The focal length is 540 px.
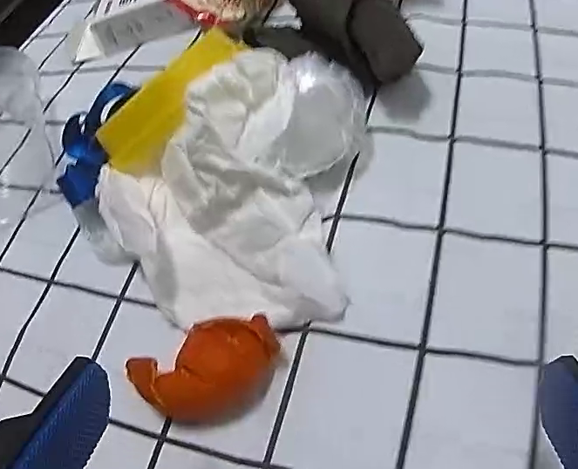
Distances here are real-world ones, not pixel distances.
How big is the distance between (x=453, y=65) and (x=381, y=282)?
0.126m

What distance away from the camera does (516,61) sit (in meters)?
0.239

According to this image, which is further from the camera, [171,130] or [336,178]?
[336,178]

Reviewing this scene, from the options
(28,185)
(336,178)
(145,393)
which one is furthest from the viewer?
(28,185)

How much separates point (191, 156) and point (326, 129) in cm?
5.1

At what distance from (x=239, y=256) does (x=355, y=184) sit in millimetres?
57

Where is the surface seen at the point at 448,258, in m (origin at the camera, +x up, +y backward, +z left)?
(-0.009, -0.184, -0.056)

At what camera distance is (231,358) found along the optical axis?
158 millimetres

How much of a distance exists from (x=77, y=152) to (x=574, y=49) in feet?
0.835

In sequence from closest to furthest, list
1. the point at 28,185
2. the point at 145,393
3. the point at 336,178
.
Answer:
the point at 145,393
the point at 336,178
the point at 28,185

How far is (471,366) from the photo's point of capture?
0.159 m

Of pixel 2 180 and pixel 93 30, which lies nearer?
pixel 2 180

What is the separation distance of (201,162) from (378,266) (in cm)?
7.1

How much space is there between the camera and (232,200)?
18.5 centimetres

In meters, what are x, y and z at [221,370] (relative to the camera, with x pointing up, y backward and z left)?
(-0.041, -0.157, 0.020)

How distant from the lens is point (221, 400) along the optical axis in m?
0.157

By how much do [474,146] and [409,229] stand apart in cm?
5.1

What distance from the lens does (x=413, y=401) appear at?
0.156m

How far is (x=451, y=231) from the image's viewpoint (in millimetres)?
190

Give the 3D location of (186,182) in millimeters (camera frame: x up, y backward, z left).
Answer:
(18, -189, 37)

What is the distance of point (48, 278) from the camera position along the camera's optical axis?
0.218m

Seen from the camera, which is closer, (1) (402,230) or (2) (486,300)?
(2) (486,300)

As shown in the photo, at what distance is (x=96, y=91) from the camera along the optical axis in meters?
0.295
